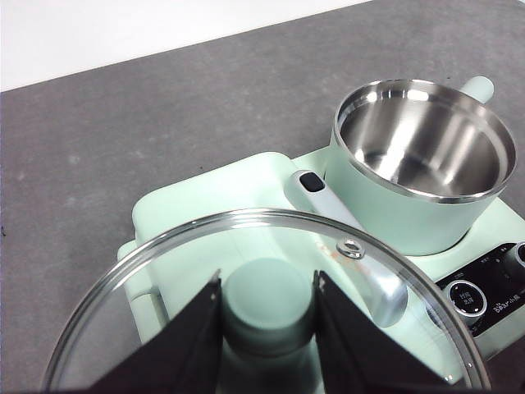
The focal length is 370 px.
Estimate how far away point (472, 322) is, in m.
0.299
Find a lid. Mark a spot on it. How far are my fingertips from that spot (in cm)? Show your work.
Where the fingertips would meet: pixel (268, 272), depth ≈ 13.3 cm
Lid: pixel (268, 263), depth ≈ 11.2 cm
Ahead = object depth − fingertip depth = 11.2 − 13.3 = -2.1 cm
Right of the fingertips ≈ 0.0 cm
Down from the fingertips ≈ -0.7 cm
Straight-line distance = √(ahead² + right² + down²) = √((-2.1)² + 0.0² + (-0.7)²) = 2.2 cm
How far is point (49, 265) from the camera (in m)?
0.394
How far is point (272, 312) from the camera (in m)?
0.098
